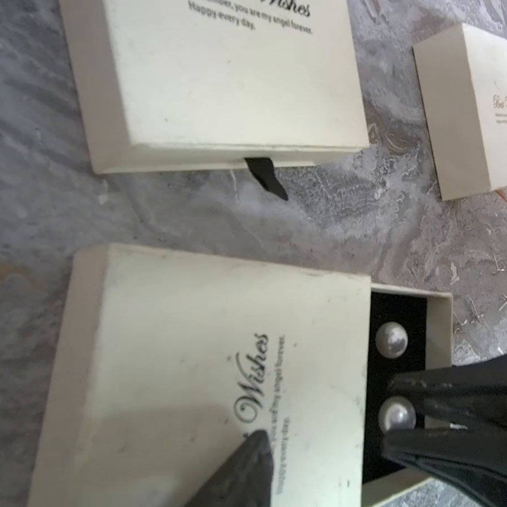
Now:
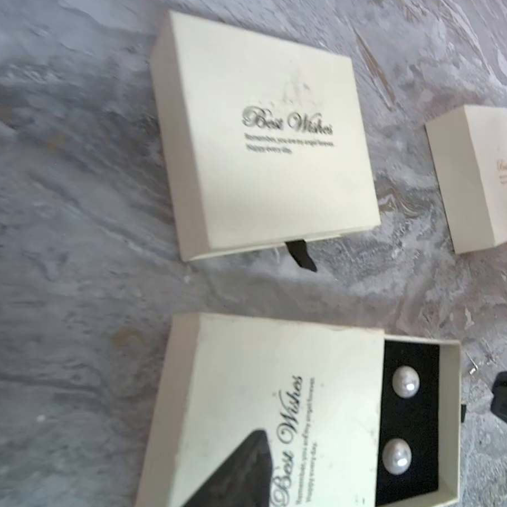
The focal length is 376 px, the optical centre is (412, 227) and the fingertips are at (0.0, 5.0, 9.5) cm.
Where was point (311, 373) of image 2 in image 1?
[281, 330]
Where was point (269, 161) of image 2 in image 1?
[222, 32]
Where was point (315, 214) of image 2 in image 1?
[286, 120]
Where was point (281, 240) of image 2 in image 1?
[240, 152]
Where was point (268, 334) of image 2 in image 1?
[219, 277]
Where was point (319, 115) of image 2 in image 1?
out of view
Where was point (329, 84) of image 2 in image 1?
out of view
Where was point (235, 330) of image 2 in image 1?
[169, 270]
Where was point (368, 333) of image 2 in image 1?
[351, 280]
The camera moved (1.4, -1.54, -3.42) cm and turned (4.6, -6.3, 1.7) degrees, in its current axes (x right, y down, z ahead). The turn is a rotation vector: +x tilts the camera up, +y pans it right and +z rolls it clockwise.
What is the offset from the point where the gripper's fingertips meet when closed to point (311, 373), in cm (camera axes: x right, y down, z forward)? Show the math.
In image 1: (281, 330)
Lens distortion: small
Corrected for the turn = (281, 330) rotated by (-4.6, 6.3, -1.7) degrees = (327, 363)
Disparity in x = 327 − 311 = 16 px
Pixels from centre = 327 − 412 = -85 px
Depth = (focal length × move right − pixels from centre × move ahead) ÷ disparity = (376 × 1.4 − (-85) × (-3.42)) ÷ 16 = (526.4 − 290.7) ÷ 16 = 235.7 ÷ 16 = 14.7 cm
Right of the camera ≈ -3.9 cm
Down from the camera ≈ 5.3 cm
From the fingertips = (right, down, depth) − fingertips = (-3.9, 5.3, 14.7) − (0.0, 5.0, 9.5) = (-3.9, 0.3, 5.2) cm
Would the fingertips close on that exact spot? no
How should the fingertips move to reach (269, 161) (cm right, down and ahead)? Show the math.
In image 1: (222, 32)
Lens distortion: small
Corrected for the turn = (222, 32) rotated by (-4.6, 6.3, -1.7) degrees = (272, 81)
Disparity in y = 81 − 161 = -80 px
Pixels from centre = 81 − 227 = -146 px
Depth = (focal length × move down − pixels from centre × move ahead) ÷ disparity = (376 × (-1.54) − (-146) × (-3.42)) ÷ (-80) = (-579.04 − 499.32) ÷ (-80) = -1078.36 ÷ (-80) = 13.5 cm
Right of the camera ≈ -5.1 cm
Down from the camera ≈ -2.2 cm
From the fingertips = (right, down, depth) − fingertips = (-5.1, -2.2, 13.5) − (0.0, 5.0, 9.5) = (-5.1, -7.2, 4.0) cm
Would the fingertips close on that exact spot? no
